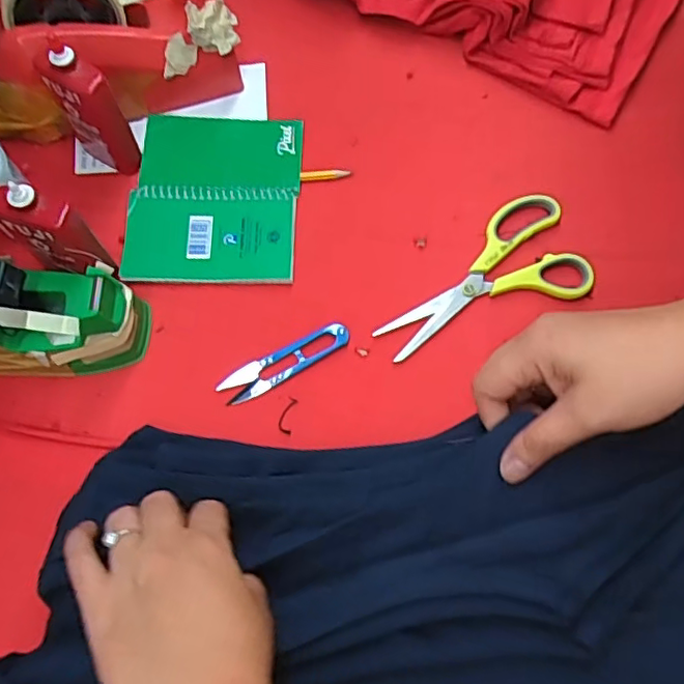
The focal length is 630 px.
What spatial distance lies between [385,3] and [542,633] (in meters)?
0.532

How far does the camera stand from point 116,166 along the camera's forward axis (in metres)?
0.530

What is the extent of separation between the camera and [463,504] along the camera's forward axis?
391 mm

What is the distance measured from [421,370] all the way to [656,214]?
0.248 metres

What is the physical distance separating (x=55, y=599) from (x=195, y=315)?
216 mm

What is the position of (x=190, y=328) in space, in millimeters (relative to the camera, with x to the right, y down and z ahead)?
(-118, -11, 487)

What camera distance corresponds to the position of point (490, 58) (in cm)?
56.6

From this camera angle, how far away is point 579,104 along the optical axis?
0.556 meters

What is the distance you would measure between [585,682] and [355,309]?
28.8 centimetres

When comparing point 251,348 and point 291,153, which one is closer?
point 251,348

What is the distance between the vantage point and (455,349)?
0.479 meters

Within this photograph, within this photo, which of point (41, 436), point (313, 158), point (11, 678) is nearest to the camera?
point (11, 678)

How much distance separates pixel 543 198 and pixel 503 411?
0.710 feet

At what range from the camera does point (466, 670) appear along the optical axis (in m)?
0.380

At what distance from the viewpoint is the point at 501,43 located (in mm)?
561

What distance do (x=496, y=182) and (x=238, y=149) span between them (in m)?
0.223

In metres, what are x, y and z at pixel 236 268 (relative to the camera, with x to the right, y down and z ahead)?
(-0.083, -0.058, 0.498)

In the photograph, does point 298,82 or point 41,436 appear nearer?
point 41,436

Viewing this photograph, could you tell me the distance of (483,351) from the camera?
480 mm

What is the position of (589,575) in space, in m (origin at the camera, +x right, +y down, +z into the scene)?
(0.147, 0.139, 0.372)

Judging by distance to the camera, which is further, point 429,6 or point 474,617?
point 429,6

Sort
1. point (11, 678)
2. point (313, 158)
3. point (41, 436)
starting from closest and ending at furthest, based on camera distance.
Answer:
1. point (11, 678)
2. point (41, 436)
3. point (313, 158)

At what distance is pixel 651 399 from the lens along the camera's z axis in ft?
1.102
